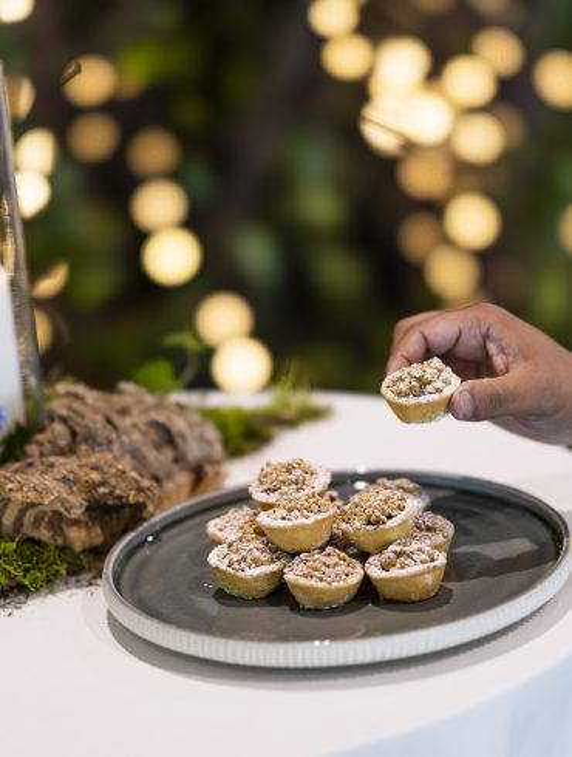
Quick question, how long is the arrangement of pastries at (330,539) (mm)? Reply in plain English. Roughly 132 millimetres.
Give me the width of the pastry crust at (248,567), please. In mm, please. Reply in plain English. Approximately 41 millimetres.
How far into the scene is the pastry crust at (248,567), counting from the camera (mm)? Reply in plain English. Somewhere near 922 millimetres.
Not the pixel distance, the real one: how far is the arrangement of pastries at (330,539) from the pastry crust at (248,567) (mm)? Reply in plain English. Estimated: 54 millimetres.
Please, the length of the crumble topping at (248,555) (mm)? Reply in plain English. 42 millimetres or so.
